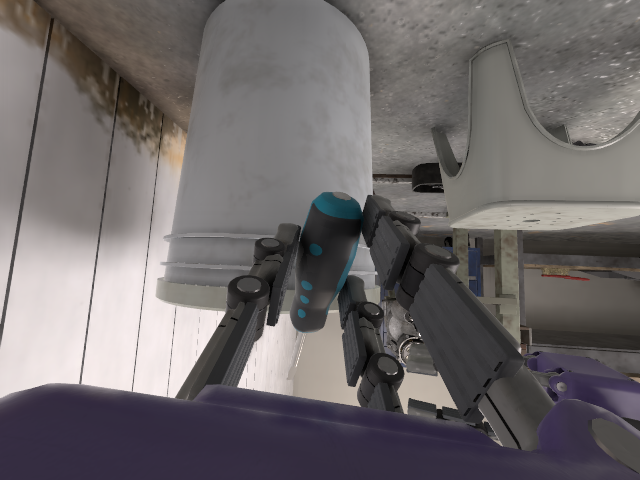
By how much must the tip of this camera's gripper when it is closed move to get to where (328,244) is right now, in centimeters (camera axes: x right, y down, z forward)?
(0.2, -1.0, -1.1)

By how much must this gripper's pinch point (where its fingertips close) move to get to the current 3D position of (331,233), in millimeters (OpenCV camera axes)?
(3, -15, -14)

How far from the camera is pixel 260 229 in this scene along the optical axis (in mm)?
257

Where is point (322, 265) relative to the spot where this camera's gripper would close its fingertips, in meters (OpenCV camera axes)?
(-0.001, 0.002, -0.006)

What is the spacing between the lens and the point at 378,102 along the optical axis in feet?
1.642

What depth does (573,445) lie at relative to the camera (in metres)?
0.035

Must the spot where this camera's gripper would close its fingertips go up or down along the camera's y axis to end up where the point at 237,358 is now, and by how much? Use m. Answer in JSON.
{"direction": "down", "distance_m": 0.020}

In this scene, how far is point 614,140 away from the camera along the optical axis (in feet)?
1.112

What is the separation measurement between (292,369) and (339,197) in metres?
0.143

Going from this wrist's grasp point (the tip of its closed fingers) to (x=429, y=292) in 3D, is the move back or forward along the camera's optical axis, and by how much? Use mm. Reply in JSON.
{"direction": "back", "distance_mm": 68}

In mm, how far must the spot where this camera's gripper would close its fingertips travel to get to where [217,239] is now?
154

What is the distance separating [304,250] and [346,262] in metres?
0.024

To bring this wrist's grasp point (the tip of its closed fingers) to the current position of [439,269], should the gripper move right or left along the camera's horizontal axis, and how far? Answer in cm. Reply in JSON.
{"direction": "right", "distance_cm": 3.2}

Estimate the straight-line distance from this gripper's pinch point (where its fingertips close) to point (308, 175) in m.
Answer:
0.150

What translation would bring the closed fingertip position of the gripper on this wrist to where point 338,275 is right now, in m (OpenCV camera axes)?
(0.008, 0.008, 0.001)

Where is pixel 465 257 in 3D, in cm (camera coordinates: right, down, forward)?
(65.2, 7.8, 119.2)

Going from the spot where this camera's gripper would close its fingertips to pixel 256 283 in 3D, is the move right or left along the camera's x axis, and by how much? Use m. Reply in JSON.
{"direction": "left", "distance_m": 0.026}

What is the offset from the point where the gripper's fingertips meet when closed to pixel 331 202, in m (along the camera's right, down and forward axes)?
(0.003, -0.031, -0.014)

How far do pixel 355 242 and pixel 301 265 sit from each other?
0.033m

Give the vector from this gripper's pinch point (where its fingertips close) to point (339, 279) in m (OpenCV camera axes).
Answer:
(0.008, 0.010, 0.003)
